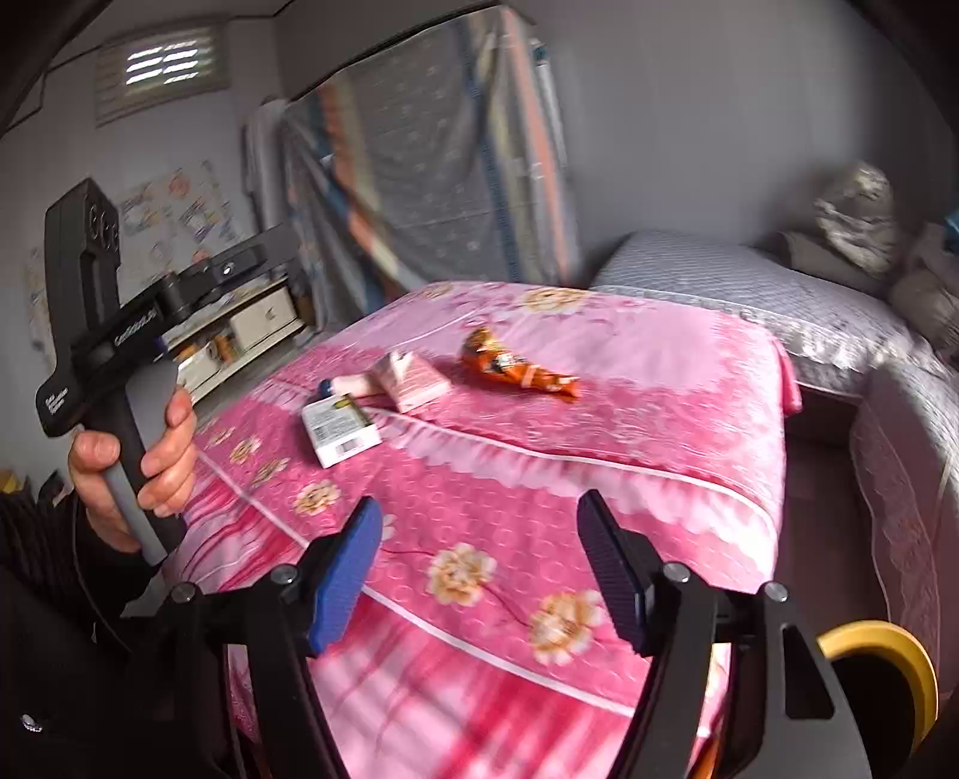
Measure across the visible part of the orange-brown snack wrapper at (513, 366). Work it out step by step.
Actual span ≈ 14.3 cm
Endpoints: (465, 340), (573, 400)
Span in the image = √((573 - 465)² + (400 - 340)²) = 124 px
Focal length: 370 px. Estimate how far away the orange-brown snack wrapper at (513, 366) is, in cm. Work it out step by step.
Depth = focal length × actual span / span in the image = 370 × 14.3 / 124 = 42.7 cm
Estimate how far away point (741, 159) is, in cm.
108.7
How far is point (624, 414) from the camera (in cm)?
33.5
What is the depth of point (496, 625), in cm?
19.6
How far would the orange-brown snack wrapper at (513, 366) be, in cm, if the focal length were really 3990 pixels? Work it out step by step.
Depth = focal length × actual span / span in the image = 3990 × 14.3 / 124 = 460.1 cm
